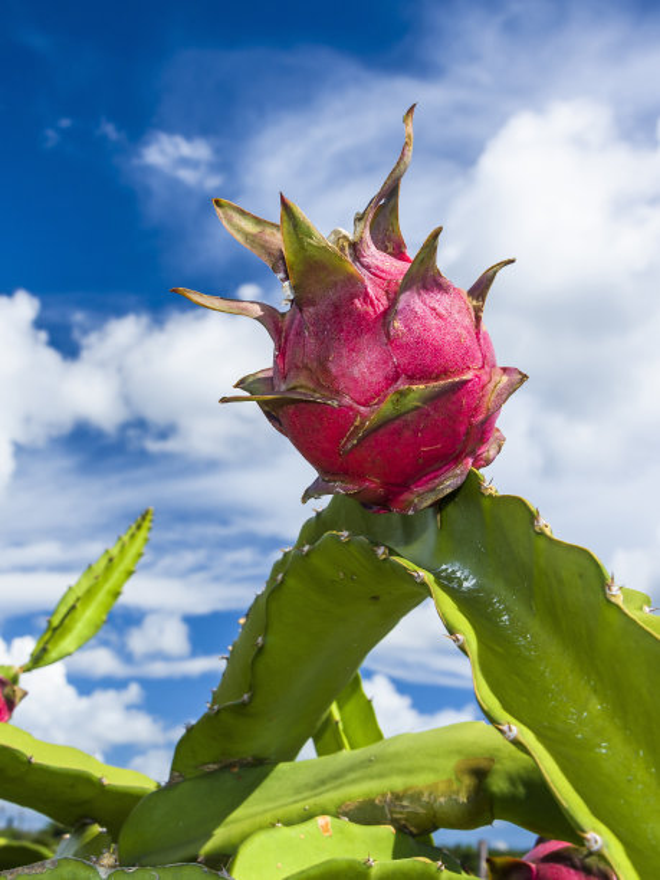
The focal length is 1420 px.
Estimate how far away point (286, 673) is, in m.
0.65
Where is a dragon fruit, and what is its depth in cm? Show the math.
Location: (373, 354)
Opposite edges: (283, 199), (445, 492)
Apparent size = sqrt((445 - 283)^2 + (492 - 199)^2) = 335 px
Actual size: about 12.5 cm
Depth = focal length * actual size / apparent size = 1420 * 12.5 / 335 = 53.0 cm
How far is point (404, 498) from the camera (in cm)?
55.3
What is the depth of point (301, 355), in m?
0.54
